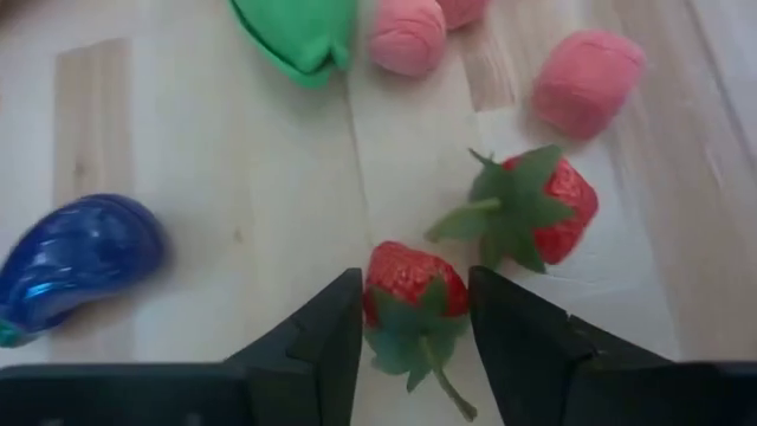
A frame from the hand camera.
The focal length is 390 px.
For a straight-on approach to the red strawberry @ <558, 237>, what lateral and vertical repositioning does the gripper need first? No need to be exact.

right 4cm, up 2cm

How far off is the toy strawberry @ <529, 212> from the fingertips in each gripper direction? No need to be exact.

right 3cm, up 2cm, back 0cm

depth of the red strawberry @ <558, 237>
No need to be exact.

about 10cm

